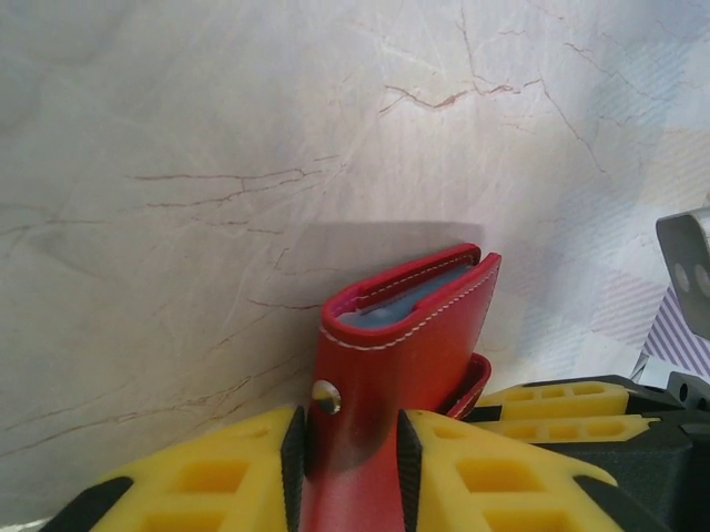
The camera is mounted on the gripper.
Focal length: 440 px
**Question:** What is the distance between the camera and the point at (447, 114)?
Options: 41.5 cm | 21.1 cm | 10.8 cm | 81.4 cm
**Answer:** 10.8 cm

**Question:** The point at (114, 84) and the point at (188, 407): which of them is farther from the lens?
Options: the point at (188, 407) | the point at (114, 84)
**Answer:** the point at (188, 407)

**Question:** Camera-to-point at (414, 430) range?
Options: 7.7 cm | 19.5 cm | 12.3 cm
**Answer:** 7.7 cm

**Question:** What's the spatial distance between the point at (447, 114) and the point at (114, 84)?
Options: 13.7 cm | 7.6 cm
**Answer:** 7.6 cm

